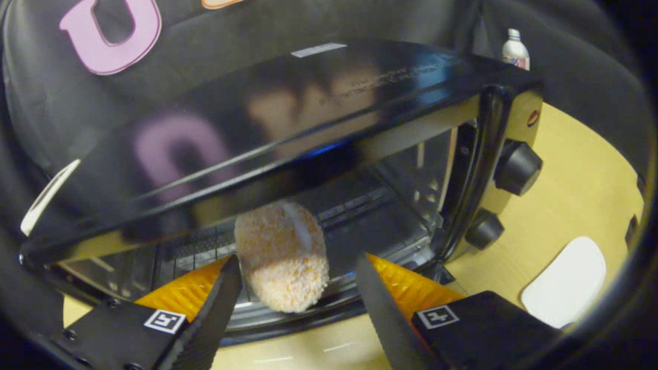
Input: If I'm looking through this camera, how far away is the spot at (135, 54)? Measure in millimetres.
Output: Approximately 335 mm.
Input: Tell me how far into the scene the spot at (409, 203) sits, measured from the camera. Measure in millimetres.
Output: The spot at (409, 203) sits about 206 mm away.
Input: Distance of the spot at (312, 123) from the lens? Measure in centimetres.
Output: Somewhere near 8 cm.
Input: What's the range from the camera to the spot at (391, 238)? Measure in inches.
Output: 8 in.
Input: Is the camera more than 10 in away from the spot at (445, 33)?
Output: yes
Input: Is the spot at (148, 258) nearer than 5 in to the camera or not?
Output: no
